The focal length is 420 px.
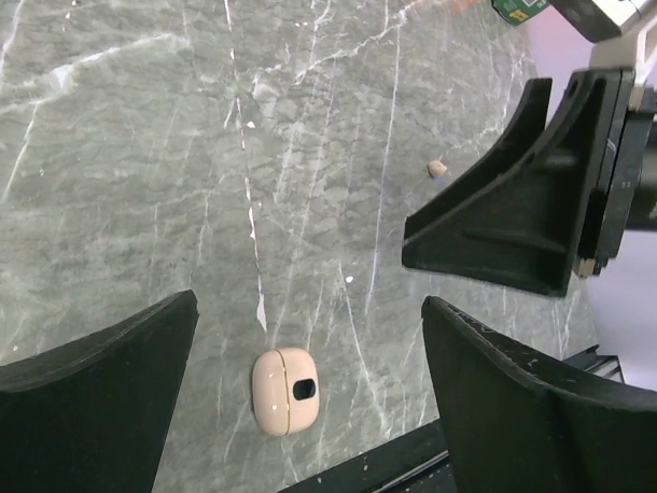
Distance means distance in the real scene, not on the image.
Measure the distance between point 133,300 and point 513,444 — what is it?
0.215 metres

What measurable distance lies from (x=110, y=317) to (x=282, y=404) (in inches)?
4.42

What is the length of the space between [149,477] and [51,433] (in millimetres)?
50

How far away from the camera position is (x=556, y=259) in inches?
7.99

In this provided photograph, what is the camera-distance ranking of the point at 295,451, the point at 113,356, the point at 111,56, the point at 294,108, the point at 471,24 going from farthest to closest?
the point at 471,24
the point at 294,108
the point at 295,451
the point at 111,56
the point at 113,356

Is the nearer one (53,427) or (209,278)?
(53,427)

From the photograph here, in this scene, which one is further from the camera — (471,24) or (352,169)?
(471,24)

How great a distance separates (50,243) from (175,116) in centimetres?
11.3

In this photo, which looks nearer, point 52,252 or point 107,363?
point 107,363

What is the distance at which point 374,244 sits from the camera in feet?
1.225

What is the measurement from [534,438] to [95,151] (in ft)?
0.837

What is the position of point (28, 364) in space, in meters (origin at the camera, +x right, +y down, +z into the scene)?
(-0.061, 0.024, 0.084)

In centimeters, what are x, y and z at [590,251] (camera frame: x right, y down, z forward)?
(12.6, 0.2, 20.3)

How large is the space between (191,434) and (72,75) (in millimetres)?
218

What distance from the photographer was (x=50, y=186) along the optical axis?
22.2cm

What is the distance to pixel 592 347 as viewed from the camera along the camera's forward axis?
647 mm

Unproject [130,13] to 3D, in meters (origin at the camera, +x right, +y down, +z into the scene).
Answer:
(-0.128, -0.151, 0.272)

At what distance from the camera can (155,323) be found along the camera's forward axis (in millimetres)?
116

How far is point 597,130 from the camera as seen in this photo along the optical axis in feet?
0.575

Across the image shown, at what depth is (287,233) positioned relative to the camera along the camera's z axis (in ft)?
1.034

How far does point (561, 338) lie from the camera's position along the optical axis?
1.889 ft

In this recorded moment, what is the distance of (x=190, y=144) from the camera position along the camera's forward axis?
279 mm

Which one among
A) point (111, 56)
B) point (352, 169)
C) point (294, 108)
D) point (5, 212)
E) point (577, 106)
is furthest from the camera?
point (352, 169)
